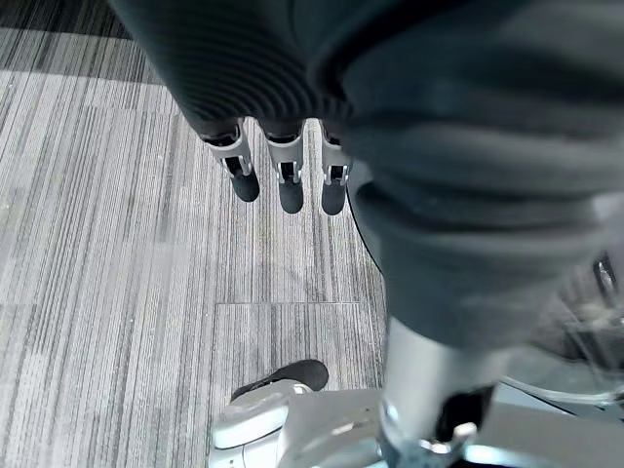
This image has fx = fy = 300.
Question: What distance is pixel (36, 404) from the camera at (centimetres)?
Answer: around 49.1 centimetres

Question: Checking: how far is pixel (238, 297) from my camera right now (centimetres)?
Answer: around 60.0 centimetres

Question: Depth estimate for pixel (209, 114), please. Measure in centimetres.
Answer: around 8.3 centimetres

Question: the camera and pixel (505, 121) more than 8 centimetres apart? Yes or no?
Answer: no

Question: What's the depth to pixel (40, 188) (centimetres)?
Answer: around 60.3 centimetres

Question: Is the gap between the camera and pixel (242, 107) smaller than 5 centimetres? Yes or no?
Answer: no

